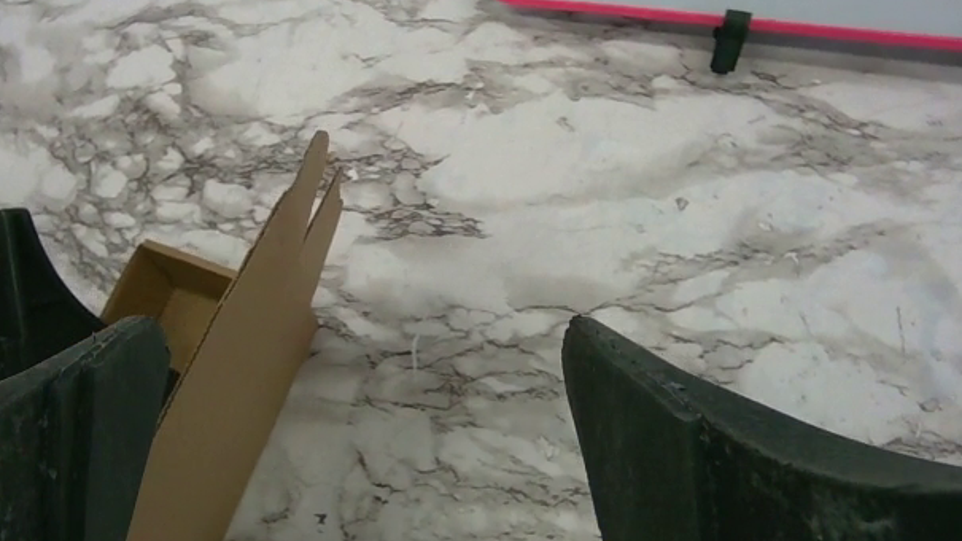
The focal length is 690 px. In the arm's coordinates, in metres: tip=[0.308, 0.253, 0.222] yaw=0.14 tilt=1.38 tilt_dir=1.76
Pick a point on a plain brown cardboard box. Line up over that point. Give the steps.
Plain brown cardboard box: pixel (261, 347)
Spot straight below the gripper: (488, 488)
Error right in the image ≈ -0.084 m
Error up in the image ≈ 0.049 m
Image right, in the arm's axes = (cos(yaw), sin(yaw)) = (cos(0.14), sin(0.14)) = (0.990, 0.140)
Image up, in the arm's axes = (-sin(yaw), cos(yaw)) = (-0.140, 0.990)
Move = error right × image right + error up × image up = -0.084 × (0.990, 0.140) + 0.049 × (-0.140, 0.990) = (-0.090, 0.037) m
New position = tip + move = (0.308, 0.253) + (-0.090, 0.037) = (0.218, 0.290) m
Distance to move = √((-0.090)² + 0.037²) = 0.097 m
Lined up before moving (within 0.02 m)? 0.097 ≥ 0.02, so no
